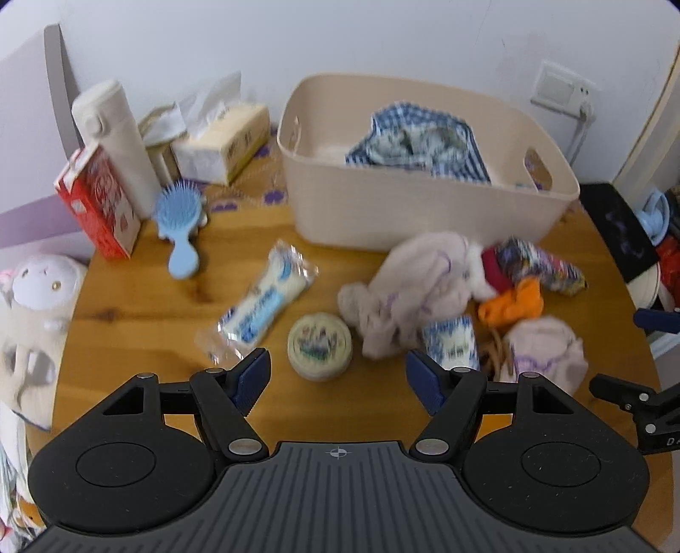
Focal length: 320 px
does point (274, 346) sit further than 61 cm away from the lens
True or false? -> false
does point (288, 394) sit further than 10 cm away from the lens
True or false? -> true
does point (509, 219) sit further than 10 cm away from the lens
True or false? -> true
